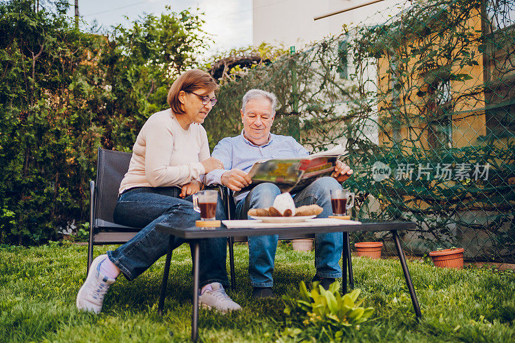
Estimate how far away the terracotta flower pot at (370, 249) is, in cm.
357.9
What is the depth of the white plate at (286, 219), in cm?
155.8
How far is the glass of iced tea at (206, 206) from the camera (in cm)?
158.8
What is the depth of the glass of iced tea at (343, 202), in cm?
182.4
